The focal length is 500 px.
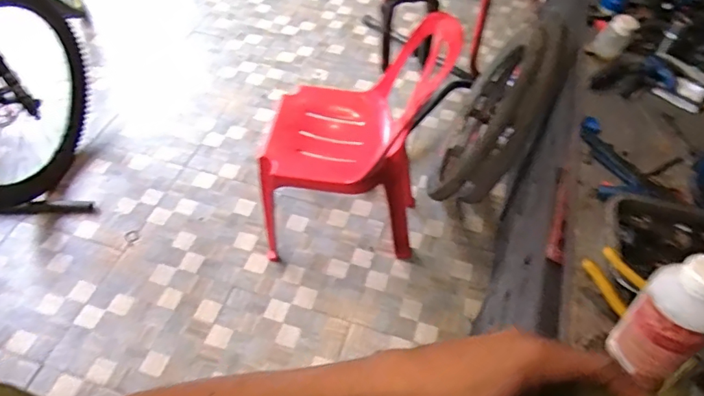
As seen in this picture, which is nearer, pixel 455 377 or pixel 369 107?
pixel 455 377

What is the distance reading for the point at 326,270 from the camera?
1698 mm

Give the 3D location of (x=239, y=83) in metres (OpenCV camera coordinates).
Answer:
(-0.495, -0.502, 2.233)

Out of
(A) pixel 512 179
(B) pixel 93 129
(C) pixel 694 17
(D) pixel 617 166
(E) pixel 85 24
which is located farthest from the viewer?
(E) pixel 85 24

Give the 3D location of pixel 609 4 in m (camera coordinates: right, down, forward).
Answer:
(0.567, -0.427, 1.090)

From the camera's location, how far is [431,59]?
4.322ft

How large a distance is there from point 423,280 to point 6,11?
153.3cm

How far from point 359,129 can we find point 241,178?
2.061 feet

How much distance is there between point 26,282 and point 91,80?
2.987 feet

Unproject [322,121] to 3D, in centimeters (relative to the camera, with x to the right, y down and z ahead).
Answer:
(-8.7, -23.1, 152.4)

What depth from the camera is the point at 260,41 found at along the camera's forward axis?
8.278ft

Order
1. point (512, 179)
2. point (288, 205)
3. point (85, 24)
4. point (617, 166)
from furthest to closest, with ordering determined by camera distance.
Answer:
point (85, 24) > point (288, 205) > point (512, 179) > point (617, 166)

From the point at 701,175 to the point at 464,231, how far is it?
102.6 centimetres

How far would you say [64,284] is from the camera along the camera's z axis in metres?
1.631

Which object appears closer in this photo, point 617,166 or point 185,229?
point 617,166

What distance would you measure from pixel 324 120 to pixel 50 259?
1005mm

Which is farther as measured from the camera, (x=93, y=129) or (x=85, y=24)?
(x=85, y=24)

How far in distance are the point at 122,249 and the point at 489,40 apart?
5.959ft

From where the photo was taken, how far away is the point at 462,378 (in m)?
0.315

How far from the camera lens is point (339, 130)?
1522 millimetres

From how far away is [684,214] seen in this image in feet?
2.398

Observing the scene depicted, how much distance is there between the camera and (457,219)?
183.8cm

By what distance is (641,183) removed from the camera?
819 millimetres
